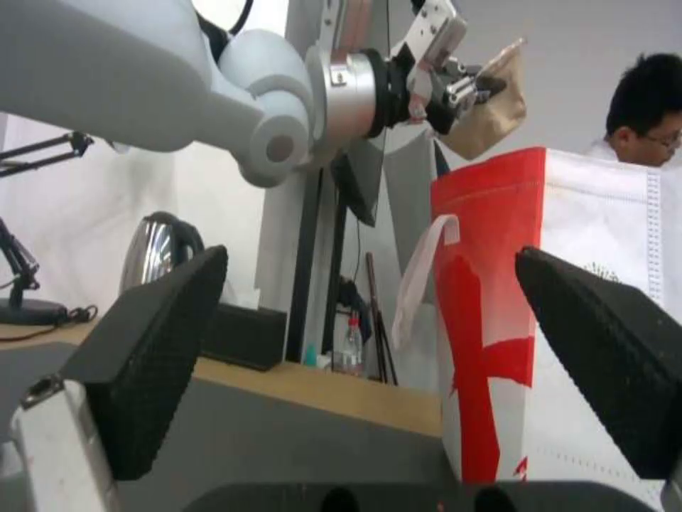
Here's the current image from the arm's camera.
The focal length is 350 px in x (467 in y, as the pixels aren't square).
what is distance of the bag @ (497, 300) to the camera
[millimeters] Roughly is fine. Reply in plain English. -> The bag @ (497, 300) sits about 315 millimeters away.
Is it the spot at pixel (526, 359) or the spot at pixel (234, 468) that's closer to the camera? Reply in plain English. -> the spot at pixel (526, 359)
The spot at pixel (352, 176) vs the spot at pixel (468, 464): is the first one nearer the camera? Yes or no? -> no
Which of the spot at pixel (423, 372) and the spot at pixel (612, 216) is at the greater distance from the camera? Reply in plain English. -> The spot at pixel (423, 372), it's more distant.
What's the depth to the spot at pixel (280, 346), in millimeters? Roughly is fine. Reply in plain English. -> I'd say 828 millimeters.
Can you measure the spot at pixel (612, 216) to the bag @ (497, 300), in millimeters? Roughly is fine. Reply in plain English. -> ~108 millimeters
